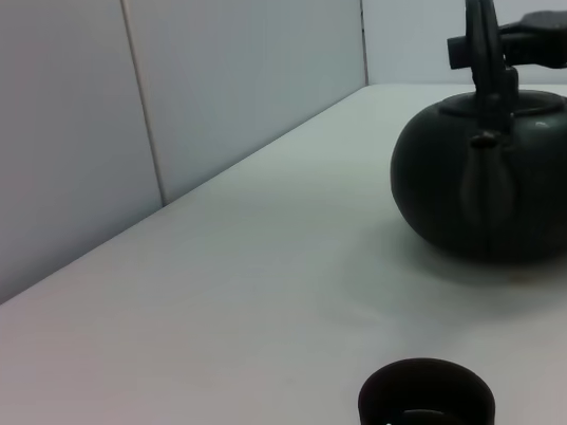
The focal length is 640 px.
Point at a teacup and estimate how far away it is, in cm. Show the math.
Location: (426, 402)
Opposite edges: (360, 391), (491, 391)
Span in pixels = 491 - 360 = 131 px
Actual span ≈ 5.0 cm
Depth = focal length × actual span / span in pixels = 640 × 5.0 / 131 = 24.4 cm
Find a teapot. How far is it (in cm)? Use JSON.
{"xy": [508, 172], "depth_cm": 34.4}
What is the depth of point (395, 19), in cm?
79.9
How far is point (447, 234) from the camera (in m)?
0.375
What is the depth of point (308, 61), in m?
0.715
